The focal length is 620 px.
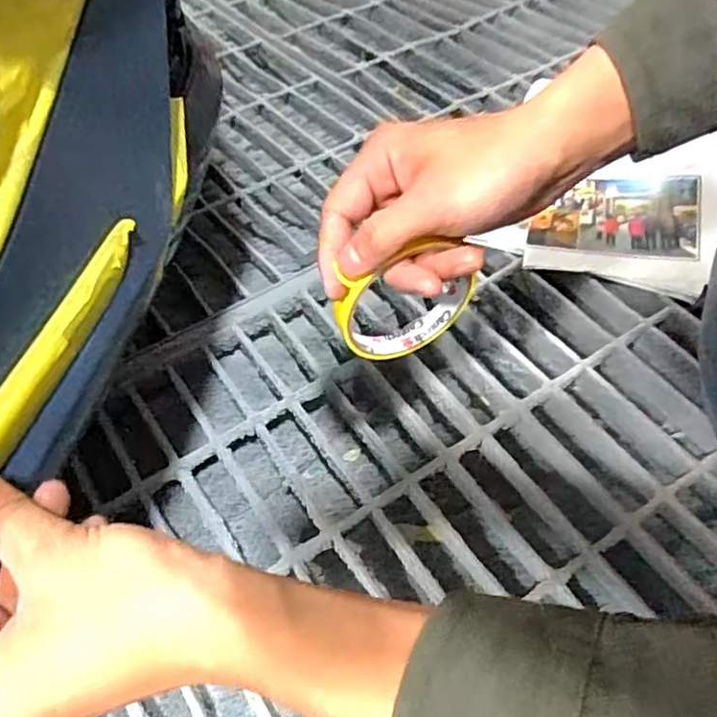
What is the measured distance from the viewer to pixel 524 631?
180 mm

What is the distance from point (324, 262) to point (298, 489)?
0.30 m

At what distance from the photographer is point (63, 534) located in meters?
0.21

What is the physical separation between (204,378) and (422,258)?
35.8 centimetres

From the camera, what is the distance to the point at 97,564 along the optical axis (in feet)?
0.64

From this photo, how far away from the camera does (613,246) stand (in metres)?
0.65

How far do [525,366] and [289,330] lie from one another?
0.24 m

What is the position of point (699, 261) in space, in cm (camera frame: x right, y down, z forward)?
(33.4, -8.5, 61.8)

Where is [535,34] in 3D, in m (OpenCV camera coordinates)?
(0.272, -0.467, 1.033)

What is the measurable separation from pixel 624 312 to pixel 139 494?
0.49 m

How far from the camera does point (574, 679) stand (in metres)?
0.16

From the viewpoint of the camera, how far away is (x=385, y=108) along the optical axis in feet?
3.14

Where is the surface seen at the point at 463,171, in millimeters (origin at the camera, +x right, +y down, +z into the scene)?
(50, -81, 306)

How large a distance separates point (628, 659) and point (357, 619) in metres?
0.08

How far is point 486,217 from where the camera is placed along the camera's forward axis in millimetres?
312

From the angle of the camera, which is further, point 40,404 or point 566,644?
point 40,404

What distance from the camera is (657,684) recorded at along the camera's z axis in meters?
0.15

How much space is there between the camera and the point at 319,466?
600 mm

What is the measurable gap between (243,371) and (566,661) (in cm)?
52.5
